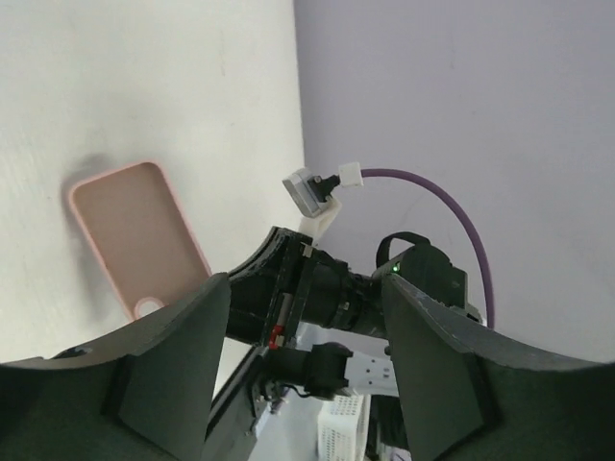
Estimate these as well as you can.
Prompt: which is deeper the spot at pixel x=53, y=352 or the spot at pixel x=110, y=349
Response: spot at pixel x=53, y=352

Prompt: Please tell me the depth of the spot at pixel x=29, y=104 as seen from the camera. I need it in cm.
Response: 25.6

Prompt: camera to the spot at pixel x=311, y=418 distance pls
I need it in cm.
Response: 91.9

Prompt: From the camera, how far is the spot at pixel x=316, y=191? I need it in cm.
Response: 31.9

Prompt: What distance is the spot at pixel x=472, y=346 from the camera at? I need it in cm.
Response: 7.7

